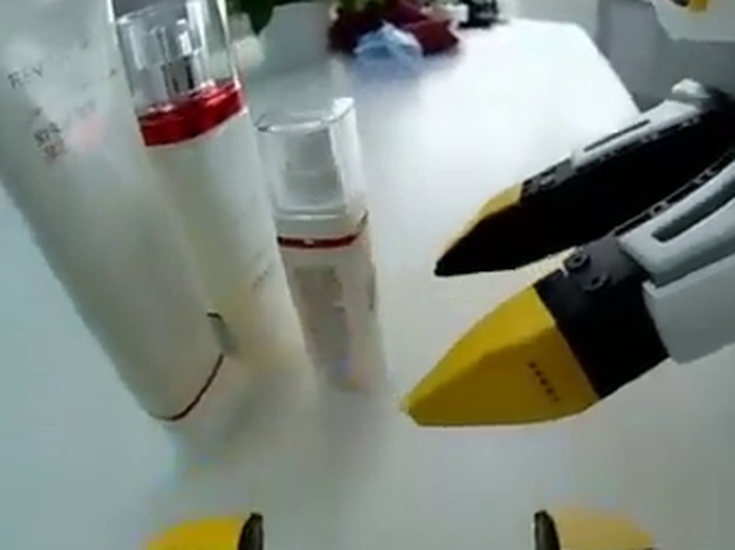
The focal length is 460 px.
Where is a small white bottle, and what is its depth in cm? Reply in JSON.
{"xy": [312, 159], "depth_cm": 12.8}
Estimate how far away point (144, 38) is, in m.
0.112
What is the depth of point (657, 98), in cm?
107.2
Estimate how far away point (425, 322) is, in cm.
23.2
